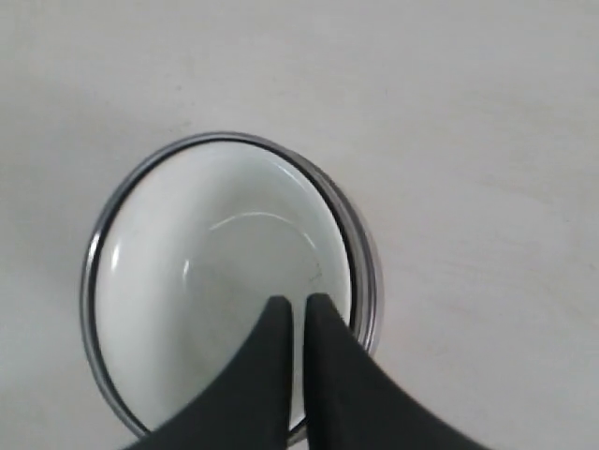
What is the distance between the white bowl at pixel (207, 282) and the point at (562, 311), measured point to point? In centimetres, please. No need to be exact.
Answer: 19
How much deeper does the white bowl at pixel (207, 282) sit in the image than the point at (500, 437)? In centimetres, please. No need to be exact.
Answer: 4
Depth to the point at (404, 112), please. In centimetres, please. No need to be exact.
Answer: 27
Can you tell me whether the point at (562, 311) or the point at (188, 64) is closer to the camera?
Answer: point at (562, 311)
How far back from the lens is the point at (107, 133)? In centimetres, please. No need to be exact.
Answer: 36
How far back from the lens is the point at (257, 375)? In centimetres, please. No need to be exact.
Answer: 8
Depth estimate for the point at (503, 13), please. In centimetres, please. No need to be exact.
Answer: 26
